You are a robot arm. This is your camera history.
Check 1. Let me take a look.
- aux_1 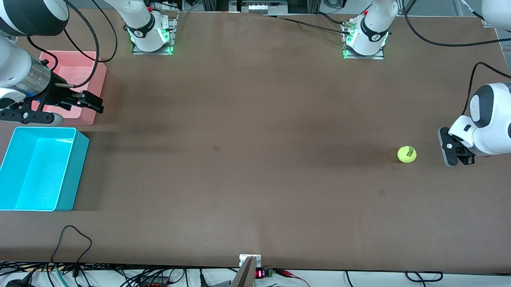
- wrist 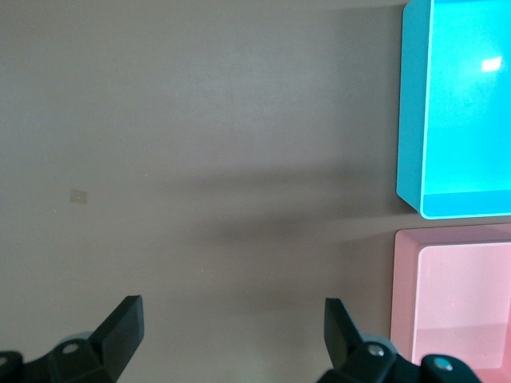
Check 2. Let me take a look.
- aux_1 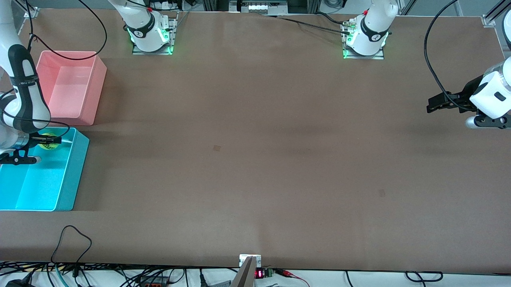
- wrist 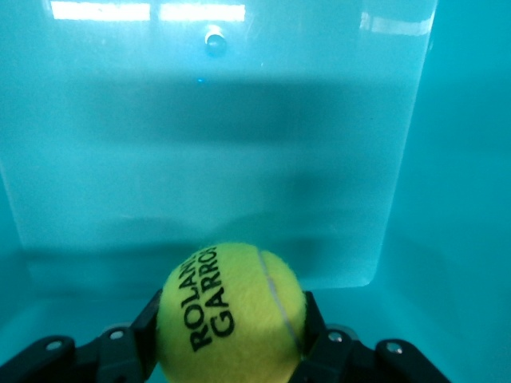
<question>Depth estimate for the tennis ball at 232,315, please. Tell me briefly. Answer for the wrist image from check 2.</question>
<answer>Somewhere near 10.9 cm.</answer>
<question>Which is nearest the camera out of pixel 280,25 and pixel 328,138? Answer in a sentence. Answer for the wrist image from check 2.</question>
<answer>I'd say pixel 280,25.</answer>
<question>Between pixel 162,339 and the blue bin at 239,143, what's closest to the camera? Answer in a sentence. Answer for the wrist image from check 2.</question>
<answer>It's pixel 162,339.</answer>
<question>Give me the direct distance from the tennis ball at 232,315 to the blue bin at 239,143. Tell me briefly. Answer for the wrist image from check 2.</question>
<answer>roughly 9.5 cm</answer>
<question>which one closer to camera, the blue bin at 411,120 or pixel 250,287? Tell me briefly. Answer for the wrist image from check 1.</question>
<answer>Closer: the blue bin at 411,120</answer>
